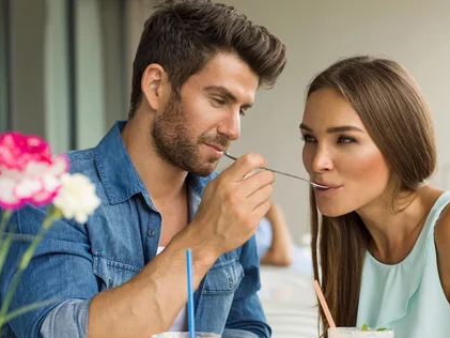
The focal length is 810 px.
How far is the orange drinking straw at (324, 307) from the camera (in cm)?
145.6
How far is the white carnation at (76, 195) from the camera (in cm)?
71.5
